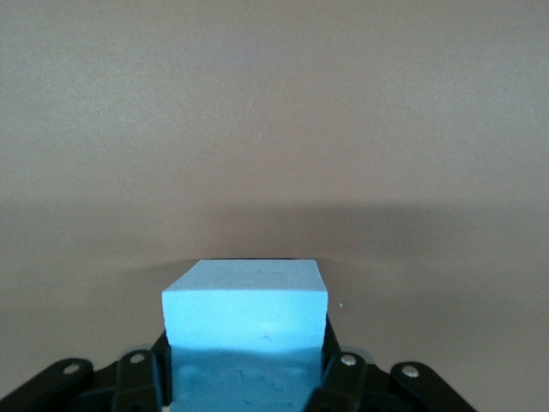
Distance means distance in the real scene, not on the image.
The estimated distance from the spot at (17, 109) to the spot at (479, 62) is 246 millimetres.
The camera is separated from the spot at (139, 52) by 169 millimetres.
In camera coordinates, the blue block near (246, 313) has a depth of 122 millimetres.
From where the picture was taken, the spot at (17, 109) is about 169 millimetres away.
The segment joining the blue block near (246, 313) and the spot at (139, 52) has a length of 141 millimetres.
